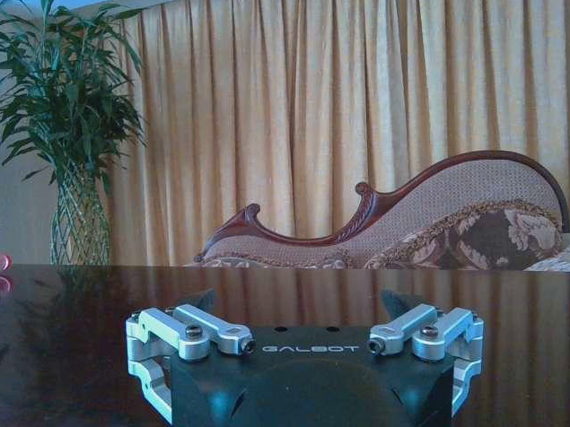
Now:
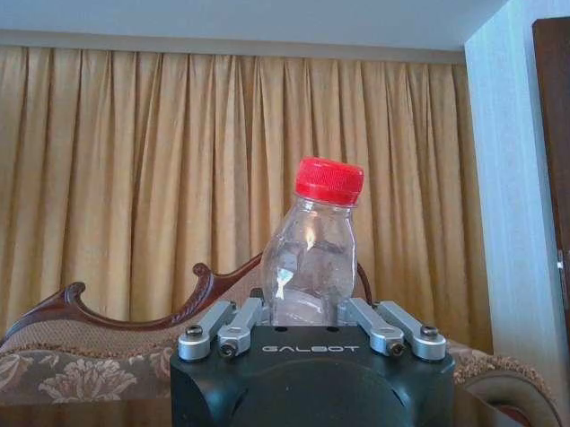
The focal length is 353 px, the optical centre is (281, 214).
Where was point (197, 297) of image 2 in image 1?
[361, 215]
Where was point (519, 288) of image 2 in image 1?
out of view
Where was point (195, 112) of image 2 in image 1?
[343, 29]
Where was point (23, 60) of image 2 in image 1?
[187, 10]
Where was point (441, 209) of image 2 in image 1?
out of view
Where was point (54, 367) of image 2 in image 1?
[247, 270]
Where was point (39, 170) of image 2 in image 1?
[210, 111]
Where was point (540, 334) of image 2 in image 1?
out of view
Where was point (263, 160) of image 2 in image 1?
[421, 70]
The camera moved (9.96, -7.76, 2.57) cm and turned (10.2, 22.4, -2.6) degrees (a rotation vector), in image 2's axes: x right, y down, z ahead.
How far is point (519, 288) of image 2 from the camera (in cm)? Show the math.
Match in image 1: out of view, so can't triangulate
Depth by eye ≈ 168.4 cm
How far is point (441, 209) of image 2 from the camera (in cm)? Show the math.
Match in image 1: out of view, so can't triangulate
Depth by eye ≈ 240.7 cm
